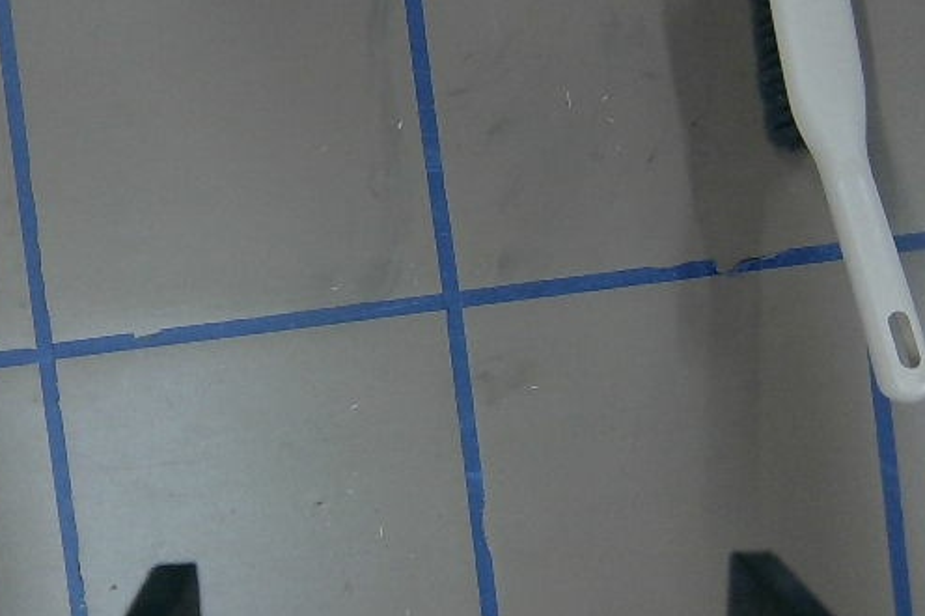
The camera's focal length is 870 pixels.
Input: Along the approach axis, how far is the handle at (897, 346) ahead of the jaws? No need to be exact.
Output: 26 cm ahead.
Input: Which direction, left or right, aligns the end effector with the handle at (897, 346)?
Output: The handle at (897, 346)? right.
